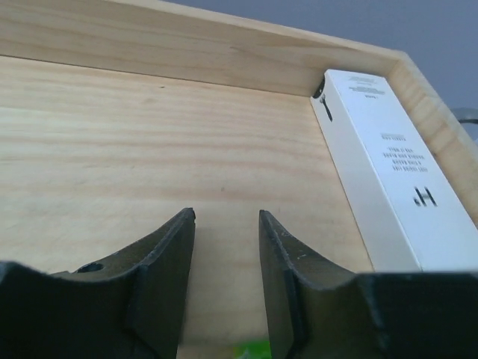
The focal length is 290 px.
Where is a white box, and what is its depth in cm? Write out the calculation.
Position in the image: (381, 164)
Edge pixels: (345, 191), (433, 158)
Size in pixels = sqrt((433 - 345)^2 + (191 - 158)^2) = 94 px
True size ≈ 6.4 cm
Distance from the camera = focal length * true size / size in pixels = 290 * 6.4 / 94 = 19.7 cm
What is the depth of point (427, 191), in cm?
18.0
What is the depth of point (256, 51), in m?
0.22
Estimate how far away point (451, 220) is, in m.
0.17
